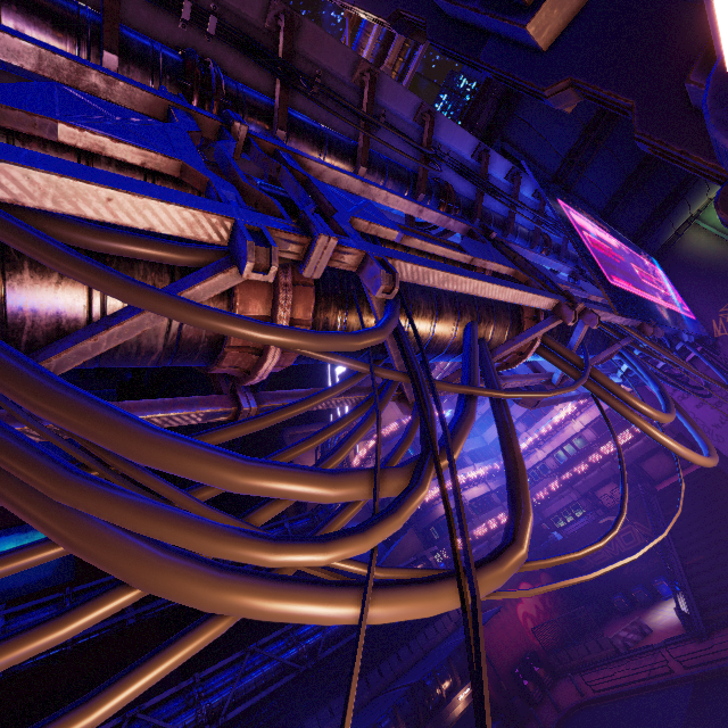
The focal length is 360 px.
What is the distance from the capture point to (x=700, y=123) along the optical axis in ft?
8.63

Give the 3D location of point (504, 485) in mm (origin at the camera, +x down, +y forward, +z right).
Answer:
(13208, 39688, 15317)

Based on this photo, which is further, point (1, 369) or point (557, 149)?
point (557, 149)

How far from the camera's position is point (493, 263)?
214 inches

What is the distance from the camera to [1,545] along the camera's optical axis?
86.5 feet

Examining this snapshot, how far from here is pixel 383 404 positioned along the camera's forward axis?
12.3 ft

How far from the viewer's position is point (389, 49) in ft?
46.9

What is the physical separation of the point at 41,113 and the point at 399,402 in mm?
4438

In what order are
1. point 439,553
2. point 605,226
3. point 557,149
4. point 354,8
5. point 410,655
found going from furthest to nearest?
point 439,553 > point 410,655 > point 605,226 > point 557,149 > point 354,8

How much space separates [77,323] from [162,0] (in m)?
4.60

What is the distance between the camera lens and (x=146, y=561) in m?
1.60

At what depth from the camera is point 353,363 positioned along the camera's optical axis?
292 centimetres

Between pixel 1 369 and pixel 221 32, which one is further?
pixel 221 32

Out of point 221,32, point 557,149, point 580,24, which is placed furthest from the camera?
point 557,149

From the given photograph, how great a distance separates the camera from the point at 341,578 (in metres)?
2.23

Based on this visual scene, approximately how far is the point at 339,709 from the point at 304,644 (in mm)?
3804

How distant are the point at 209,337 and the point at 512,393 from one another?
306cm

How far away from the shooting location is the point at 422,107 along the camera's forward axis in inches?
269

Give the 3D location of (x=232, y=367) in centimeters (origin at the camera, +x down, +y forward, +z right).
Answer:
(4, 342, -124)

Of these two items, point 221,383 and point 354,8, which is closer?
point 221,383

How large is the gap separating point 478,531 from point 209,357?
114ft

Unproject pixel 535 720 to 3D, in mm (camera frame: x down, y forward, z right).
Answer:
(21109, 21547, 10134)

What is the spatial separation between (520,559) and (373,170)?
20.3ft
